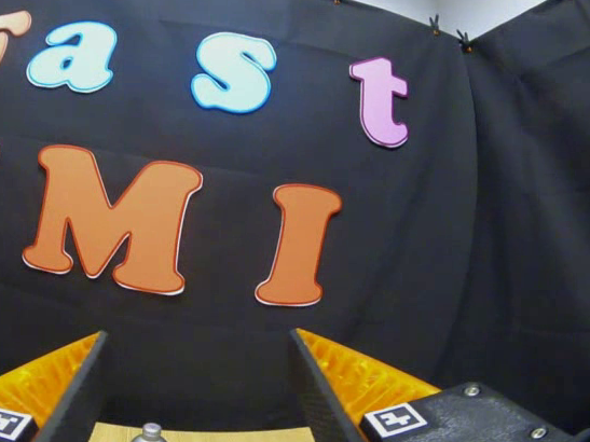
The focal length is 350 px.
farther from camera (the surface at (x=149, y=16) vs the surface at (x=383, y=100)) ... the surface at (x=383, y=100)
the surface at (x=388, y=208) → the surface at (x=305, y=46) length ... 455 mm
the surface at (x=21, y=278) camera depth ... 531 mm
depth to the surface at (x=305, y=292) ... 718 mm
